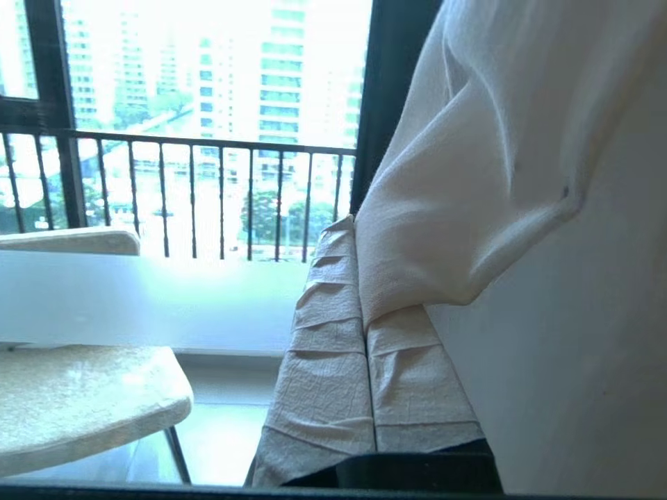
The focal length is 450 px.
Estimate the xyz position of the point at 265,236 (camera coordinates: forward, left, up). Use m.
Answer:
(1.976, 0.299, 0.054)

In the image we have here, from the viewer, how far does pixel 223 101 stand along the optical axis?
5.949 ft

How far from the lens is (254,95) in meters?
1.819

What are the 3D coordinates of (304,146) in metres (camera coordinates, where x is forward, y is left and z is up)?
(1.885, 0.122, 0.426)

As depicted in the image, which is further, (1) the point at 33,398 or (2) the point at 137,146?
(2) the point at 137,146

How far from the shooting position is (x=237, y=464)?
160.7 centimetres

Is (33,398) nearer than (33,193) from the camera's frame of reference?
Yes

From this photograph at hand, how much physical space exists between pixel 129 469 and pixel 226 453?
1.096 feet

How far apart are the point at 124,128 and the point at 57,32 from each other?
40.7 cm

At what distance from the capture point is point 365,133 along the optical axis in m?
1.857

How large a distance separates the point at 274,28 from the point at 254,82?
217mm

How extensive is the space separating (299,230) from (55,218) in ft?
3.411

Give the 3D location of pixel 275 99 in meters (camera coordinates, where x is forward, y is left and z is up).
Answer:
(1.831, 0.237, 0.607)

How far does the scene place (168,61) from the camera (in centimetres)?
175.0

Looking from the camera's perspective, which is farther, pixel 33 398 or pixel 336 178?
pixel 336 178

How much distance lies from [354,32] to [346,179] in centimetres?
57.6

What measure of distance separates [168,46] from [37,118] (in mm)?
607

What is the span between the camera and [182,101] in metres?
1.800

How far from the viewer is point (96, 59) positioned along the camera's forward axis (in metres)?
1.729

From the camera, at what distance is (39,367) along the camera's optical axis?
4.761ft

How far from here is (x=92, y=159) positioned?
183.1 centimetres
